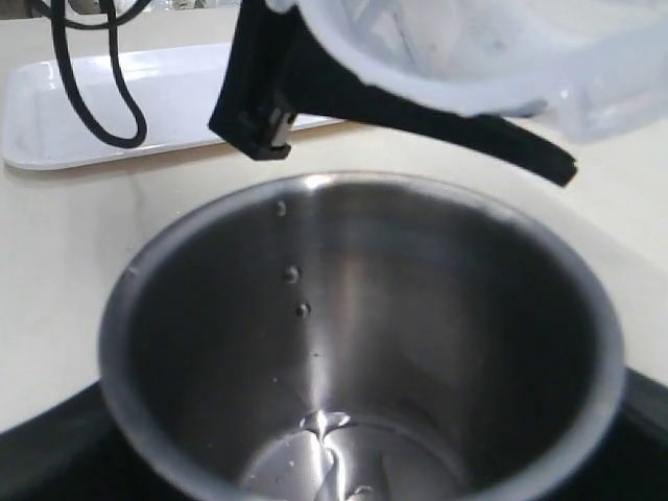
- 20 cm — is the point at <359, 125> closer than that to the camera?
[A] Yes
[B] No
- [B]
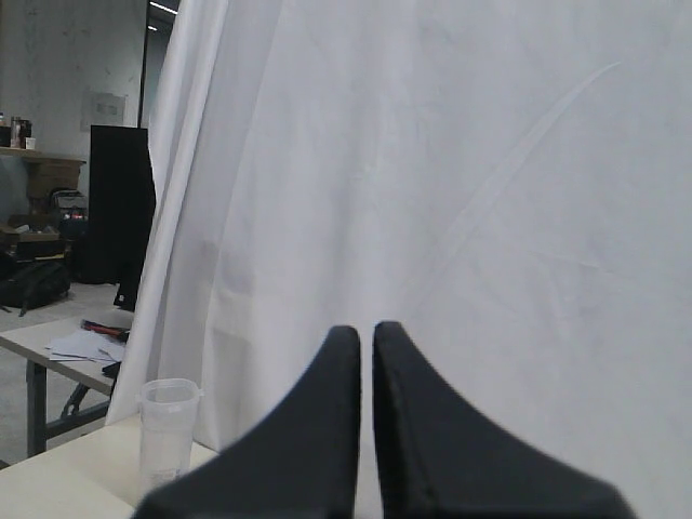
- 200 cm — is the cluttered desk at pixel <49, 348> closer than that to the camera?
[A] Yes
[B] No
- [A]
